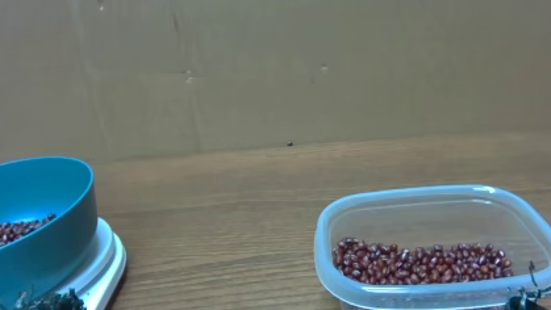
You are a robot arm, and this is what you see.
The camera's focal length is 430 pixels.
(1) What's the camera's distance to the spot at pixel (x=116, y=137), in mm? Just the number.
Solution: 654
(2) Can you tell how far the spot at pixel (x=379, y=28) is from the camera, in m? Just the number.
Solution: 0.562
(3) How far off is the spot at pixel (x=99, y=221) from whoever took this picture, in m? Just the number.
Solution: 0.418
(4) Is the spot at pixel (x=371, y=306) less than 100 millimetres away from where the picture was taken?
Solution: no
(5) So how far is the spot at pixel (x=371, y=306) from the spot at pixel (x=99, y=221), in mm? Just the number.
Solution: 284
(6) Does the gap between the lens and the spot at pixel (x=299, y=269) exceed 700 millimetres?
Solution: no
